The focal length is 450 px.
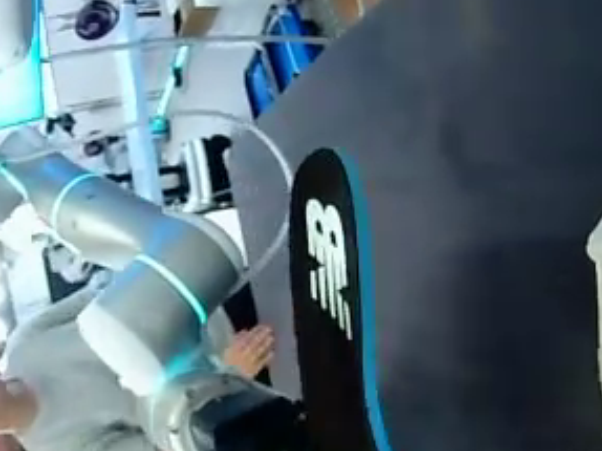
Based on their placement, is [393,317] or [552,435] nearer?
[552,435]

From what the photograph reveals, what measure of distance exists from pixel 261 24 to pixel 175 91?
2685mm

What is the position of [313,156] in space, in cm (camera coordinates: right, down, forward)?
(0.5, -3.0, 18.9)

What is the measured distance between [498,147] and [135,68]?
2.262 m

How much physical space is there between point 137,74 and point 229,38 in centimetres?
98.7

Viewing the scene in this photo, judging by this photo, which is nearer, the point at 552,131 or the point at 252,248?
the point at 552,131

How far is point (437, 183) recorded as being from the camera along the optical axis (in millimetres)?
463

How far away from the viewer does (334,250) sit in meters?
0.176

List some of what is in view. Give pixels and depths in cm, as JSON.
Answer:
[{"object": "insole", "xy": [334, 334], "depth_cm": 17.8}]

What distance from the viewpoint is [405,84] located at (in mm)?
482

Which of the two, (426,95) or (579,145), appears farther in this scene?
(426,95)

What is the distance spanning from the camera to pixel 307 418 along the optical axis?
0.209 meters

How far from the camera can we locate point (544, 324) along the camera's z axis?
354mm

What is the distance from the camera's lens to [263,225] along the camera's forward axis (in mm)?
918

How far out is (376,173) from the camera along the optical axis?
1.824 ft

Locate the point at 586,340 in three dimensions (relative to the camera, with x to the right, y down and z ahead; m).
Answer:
(0.243, 0.081, 0.312)

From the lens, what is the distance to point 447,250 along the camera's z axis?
0.460 m

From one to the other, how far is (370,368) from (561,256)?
0.870 feet
